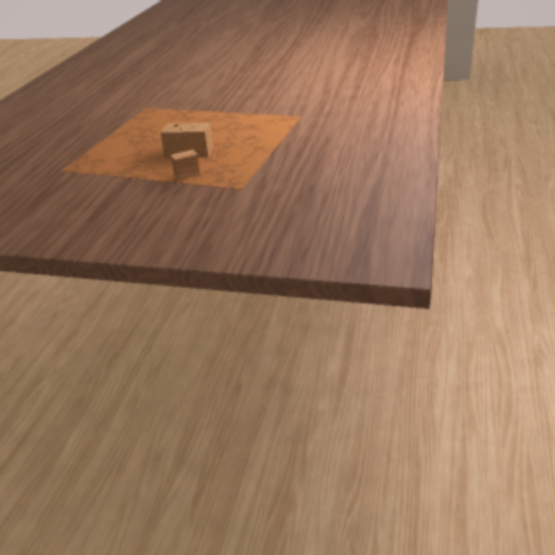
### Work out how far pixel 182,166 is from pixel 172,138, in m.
0.095 m.

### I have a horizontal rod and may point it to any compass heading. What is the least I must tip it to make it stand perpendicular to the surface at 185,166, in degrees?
0 deg.

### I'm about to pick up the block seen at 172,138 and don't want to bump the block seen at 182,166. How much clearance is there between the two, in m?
0.051 m.

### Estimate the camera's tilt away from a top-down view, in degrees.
56 deg.

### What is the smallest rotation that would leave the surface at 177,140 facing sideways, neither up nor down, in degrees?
0 deg.

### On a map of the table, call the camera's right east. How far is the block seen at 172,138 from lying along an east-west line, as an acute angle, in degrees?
8 deg.

